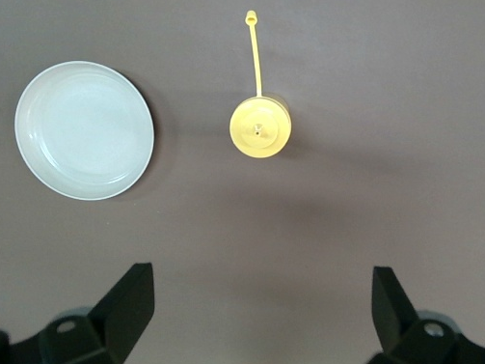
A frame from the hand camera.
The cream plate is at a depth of 541 millimeters.
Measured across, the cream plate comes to 197 millimeters.
